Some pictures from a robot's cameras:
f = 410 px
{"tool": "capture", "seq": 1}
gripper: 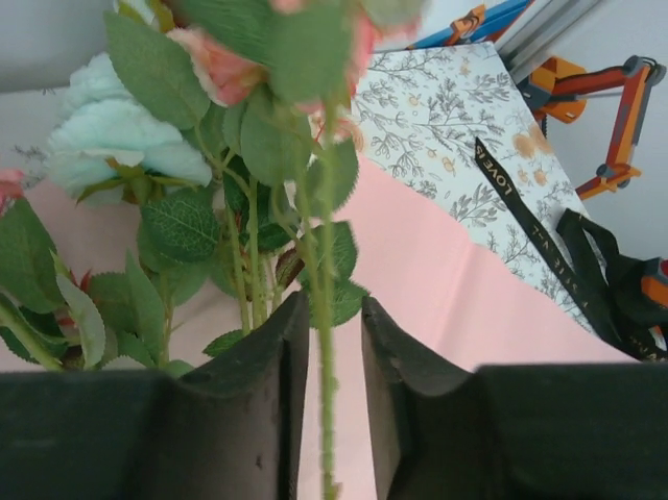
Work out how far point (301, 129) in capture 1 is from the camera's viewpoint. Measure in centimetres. 15.7 cm
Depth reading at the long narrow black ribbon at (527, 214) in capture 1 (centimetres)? 39.5 cm
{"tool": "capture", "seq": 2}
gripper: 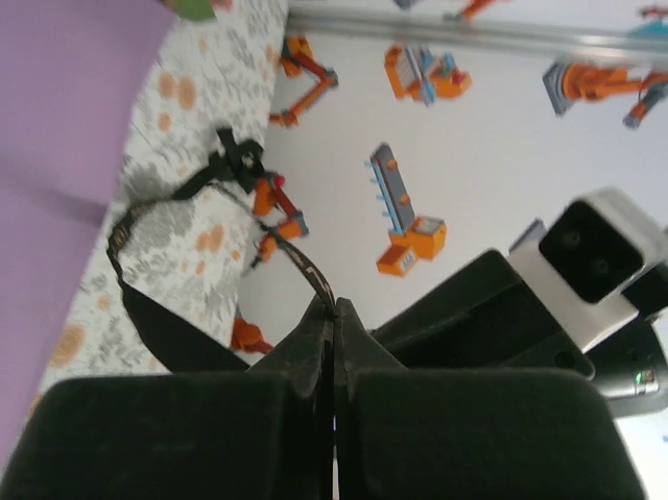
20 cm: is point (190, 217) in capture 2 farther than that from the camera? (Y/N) Y
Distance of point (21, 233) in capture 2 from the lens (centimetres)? 26.9 cm
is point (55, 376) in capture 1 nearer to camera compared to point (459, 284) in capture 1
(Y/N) Y
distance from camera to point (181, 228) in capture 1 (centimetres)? 18.5 cm
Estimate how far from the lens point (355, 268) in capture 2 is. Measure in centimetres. 78.5 cm
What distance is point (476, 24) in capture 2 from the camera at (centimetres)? 71.2 cm
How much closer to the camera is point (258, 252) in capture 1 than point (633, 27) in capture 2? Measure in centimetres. 43.9 cm
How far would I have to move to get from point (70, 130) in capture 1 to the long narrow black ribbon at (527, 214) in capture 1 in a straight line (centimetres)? 37.5 cm
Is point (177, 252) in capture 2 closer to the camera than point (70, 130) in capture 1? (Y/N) N
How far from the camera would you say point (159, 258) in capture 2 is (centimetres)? 49.3 cm
